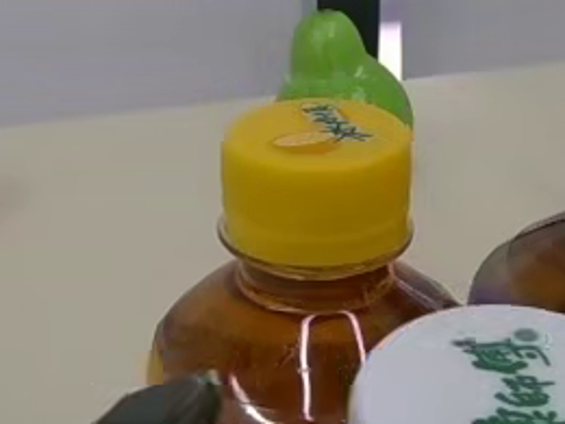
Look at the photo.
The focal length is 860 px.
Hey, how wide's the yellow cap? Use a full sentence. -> To grasp the yellow cap, the gripper must open about 1.1 inches.
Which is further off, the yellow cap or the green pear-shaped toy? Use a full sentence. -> Of the yellow cap and the green pear-shaped toy, the one sitting further away is the green pear-shaped toy.
